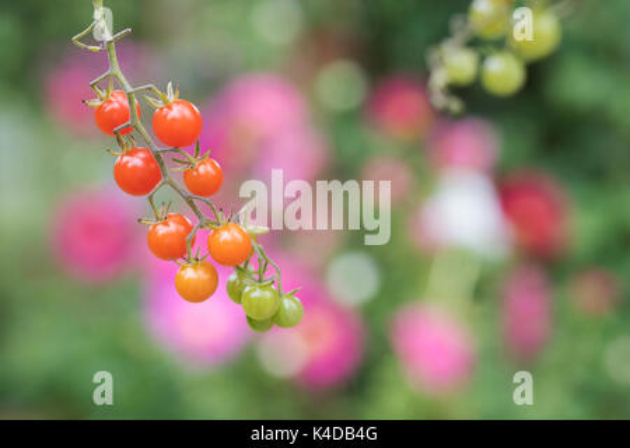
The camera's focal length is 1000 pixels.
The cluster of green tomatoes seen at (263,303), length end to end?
0.032 metres.
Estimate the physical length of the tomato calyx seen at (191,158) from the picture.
0.015 metres.
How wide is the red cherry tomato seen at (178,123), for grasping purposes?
0.018 metres.
